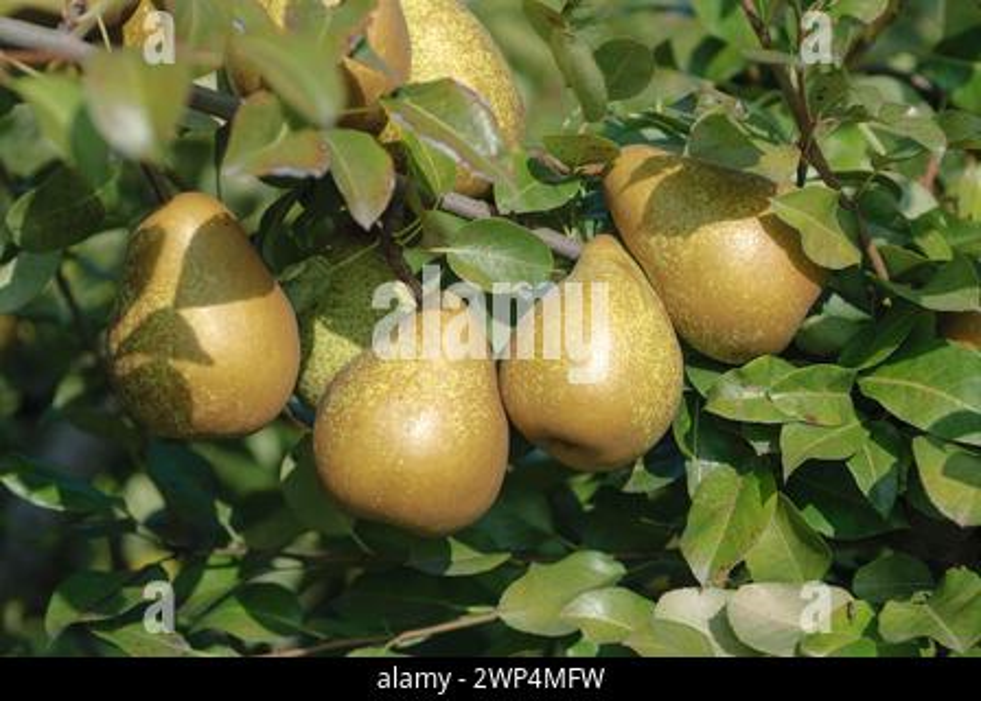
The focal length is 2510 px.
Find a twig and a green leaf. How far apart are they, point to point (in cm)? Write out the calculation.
Twig: at (390, 640), depth ≈ 111.2 cm
Green leaf: at (454, 125), depth ≈ 91.0 cm
Gap across the image ≈ 21.2 cm
Depth gap = 111.2 − 91.0 = 20.2 cm
Distance = √(gap across the image² + depth gap²) = √(21.2² + 20.2²) = 29.3 cm
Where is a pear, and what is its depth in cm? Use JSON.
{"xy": [200, 327], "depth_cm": 94.4}
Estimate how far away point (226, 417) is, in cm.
96.0
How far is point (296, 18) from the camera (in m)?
0.892
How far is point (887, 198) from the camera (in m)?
1.030
